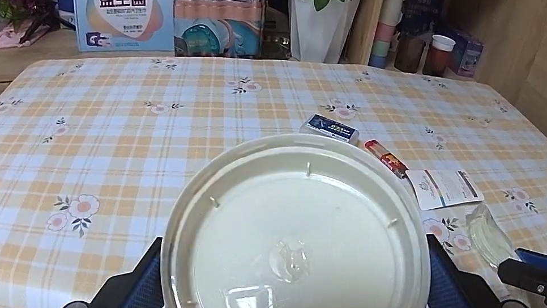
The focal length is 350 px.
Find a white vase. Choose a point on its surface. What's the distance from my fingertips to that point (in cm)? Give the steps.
Where the fingertips would meet: at (292, 235), depth ~ 13.1 cm
White vase: at (319, 34), depth ~ 76.6 cm
Forward = object depth - fingertip depth = 76.6 - 13.1 = 63.5 cm
Right of the fingertips ~ 5.9 cm
Down from the fingertips ~ -28.4 cm
Distance = sqrt(forward**2 + right**2 + down**2) = sqrt(63.5**2 + 5.9**2 + (-28.4)**2) = 69.8 cm
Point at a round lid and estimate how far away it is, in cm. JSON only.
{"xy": [296, 270], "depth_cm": 11.8}
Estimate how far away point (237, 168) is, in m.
0.136
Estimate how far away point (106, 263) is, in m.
0.298
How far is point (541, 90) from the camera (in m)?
0.807
